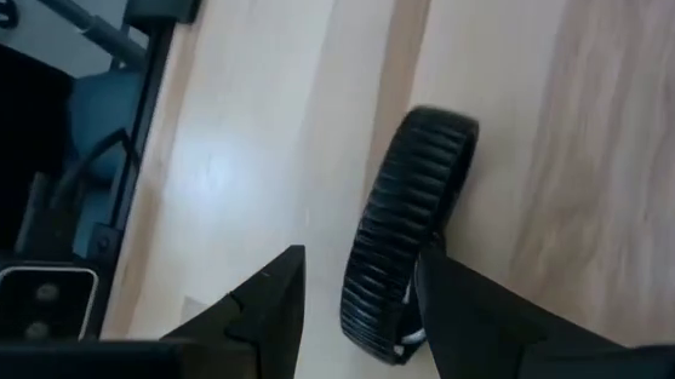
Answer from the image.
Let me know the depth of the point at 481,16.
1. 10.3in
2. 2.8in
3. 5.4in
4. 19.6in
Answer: 3. 5.4in
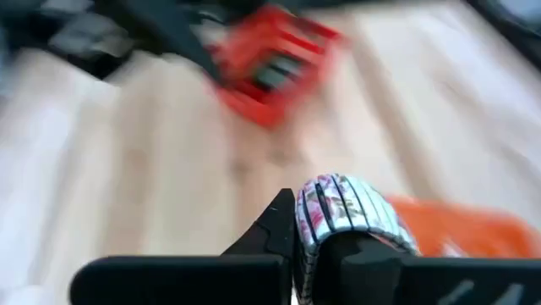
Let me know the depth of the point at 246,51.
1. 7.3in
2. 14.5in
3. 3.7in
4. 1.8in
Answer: 2. 14.5in
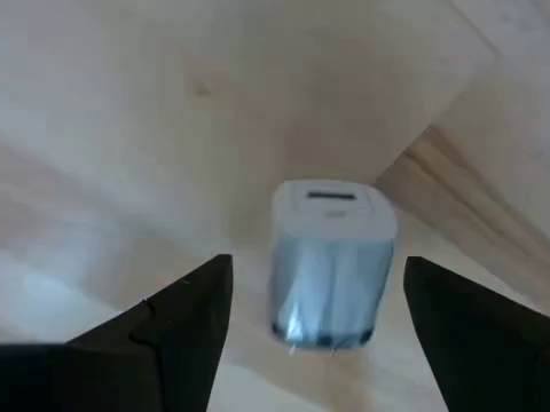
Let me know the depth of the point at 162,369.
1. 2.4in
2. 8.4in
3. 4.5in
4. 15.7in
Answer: 1. 2.4in
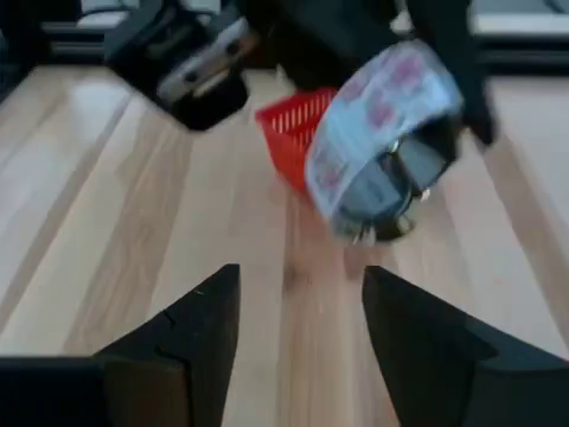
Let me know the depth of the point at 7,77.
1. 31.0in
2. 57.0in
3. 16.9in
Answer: 3. 16.9in
